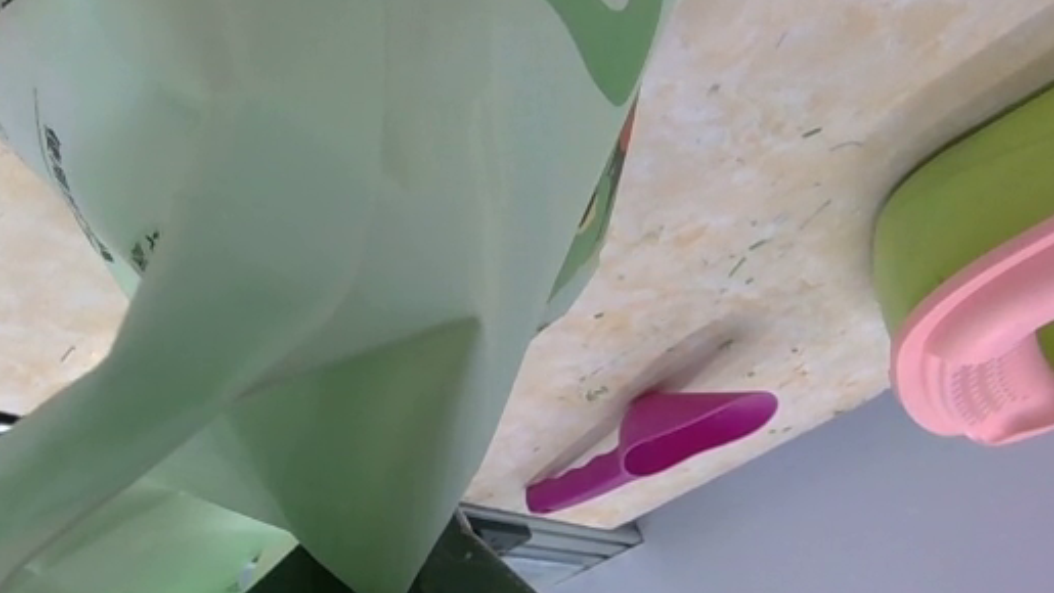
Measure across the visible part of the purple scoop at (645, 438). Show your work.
Real size ≈ 5.5 cm
Opposite edges: (631, 402), (659, 470)
Size in the image = √((659 − 631)² + (470 − 402)²) = 74 px
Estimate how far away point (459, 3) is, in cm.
9.9
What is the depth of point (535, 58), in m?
0.108
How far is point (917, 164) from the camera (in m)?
0.462
